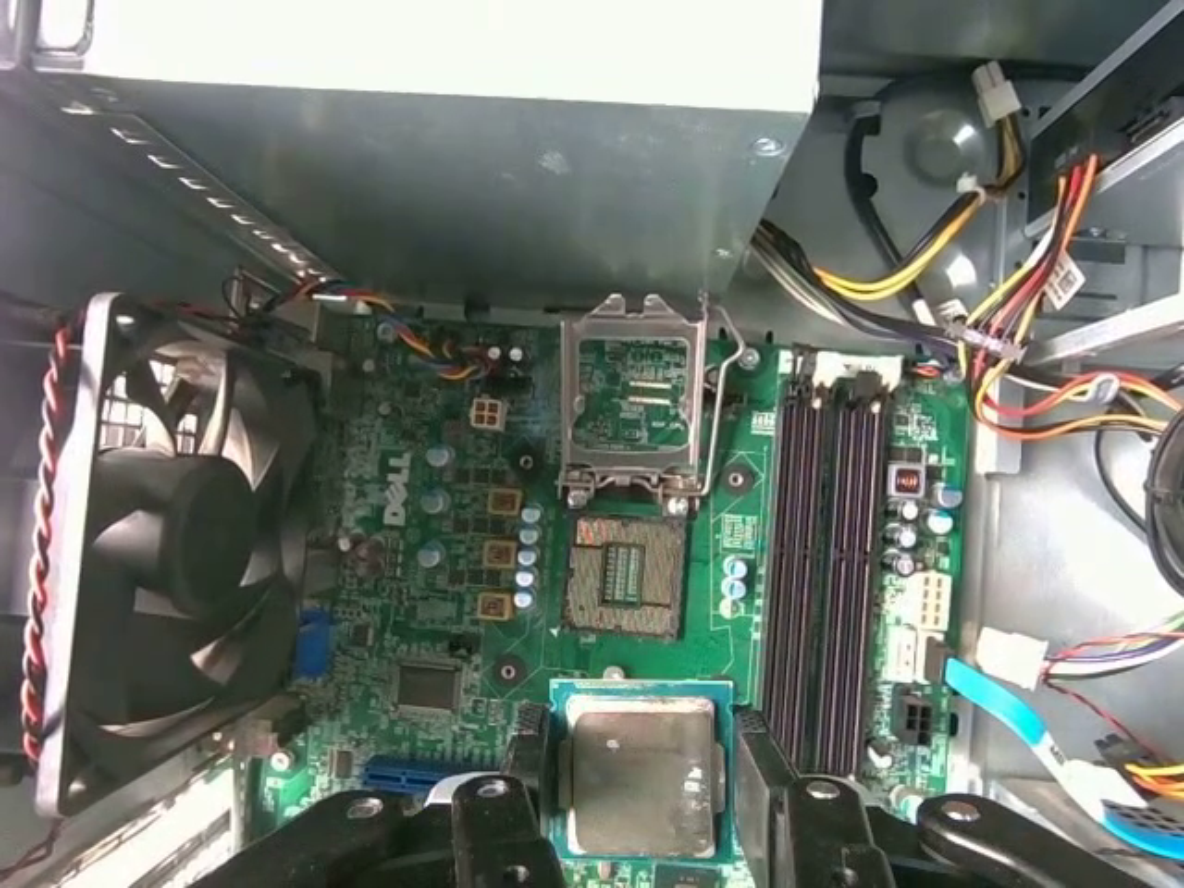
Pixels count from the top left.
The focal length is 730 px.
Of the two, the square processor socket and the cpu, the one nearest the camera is the cpu.
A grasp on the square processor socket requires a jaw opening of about 40 mm.
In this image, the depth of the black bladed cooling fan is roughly 152 mm.
